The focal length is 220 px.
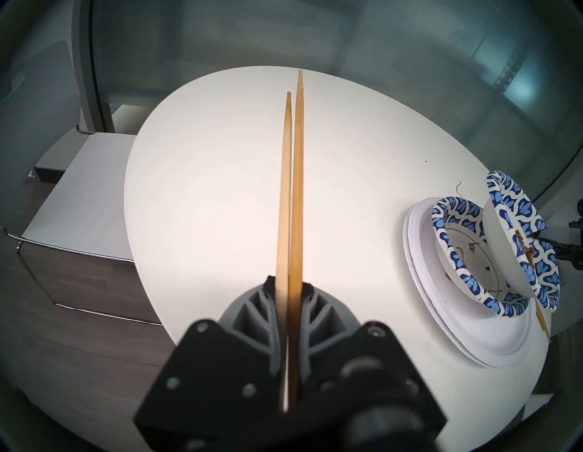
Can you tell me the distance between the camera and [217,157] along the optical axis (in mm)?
293

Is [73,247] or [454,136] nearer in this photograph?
[73,247]

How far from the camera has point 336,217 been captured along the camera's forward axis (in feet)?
0.94

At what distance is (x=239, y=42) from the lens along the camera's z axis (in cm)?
66.5

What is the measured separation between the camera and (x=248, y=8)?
57.9cm

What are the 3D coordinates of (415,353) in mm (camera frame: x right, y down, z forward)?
(126, 130, 203)

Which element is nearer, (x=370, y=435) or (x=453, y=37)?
(x=370, y=435)

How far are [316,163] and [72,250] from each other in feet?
1.83

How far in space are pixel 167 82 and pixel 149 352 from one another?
100.4 centimetres

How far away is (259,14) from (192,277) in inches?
32.34

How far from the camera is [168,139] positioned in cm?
28.9

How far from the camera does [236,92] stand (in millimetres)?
418

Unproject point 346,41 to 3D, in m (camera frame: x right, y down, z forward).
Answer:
(0.192, -0.627, 0.676)

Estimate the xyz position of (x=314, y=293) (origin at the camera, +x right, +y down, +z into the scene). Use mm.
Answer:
(11, 31, 99)

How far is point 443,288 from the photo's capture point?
250 millimetres

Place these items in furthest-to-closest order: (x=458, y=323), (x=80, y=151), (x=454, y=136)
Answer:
1. (x=454, y=136)
2. (x=80, y=151)
3. (x=458, y=323)

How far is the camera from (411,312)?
231 millimetres

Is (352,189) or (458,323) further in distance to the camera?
(352,189)

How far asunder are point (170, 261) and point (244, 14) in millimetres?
805

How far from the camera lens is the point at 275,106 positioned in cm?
42.5

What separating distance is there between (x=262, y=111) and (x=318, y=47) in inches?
20.39

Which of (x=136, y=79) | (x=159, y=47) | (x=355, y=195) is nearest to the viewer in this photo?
(x=355, y=195)

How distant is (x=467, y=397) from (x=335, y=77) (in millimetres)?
807
